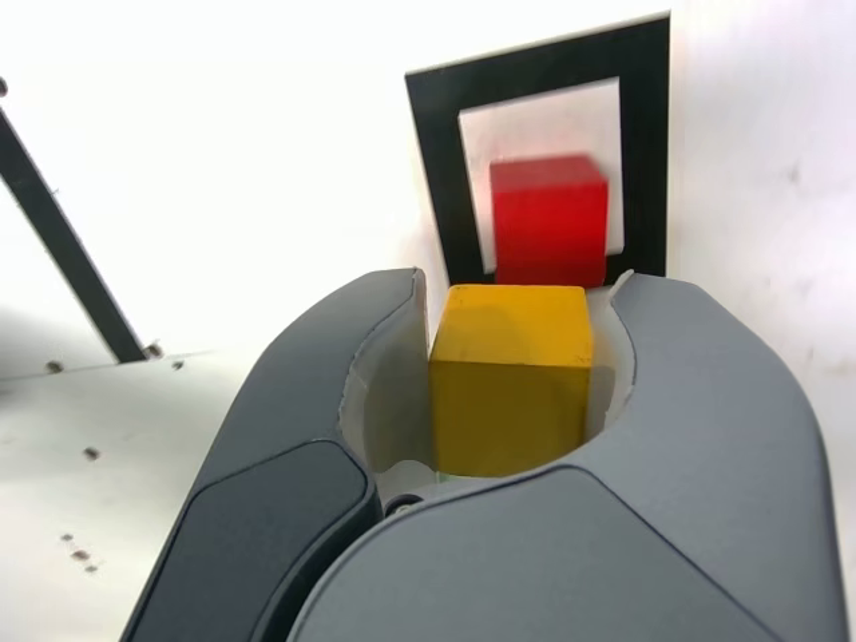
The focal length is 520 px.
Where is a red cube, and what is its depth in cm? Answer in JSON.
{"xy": [549, 199], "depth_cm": 17.9}
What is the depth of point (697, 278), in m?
0.234
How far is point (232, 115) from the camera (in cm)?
21.4
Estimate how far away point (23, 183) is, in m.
0.237
